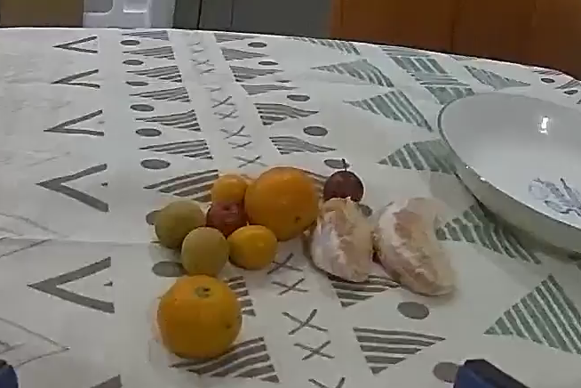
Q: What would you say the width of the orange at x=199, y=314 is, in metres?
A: 0.037 m
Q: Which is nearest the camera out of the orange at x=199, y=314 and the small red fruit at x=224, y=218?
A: the orange
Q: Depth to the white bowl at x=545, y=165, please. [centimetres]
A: 49.9 cm
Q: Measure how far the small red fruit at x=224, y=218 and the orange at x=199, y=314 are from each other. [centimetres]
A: 9.2 cm
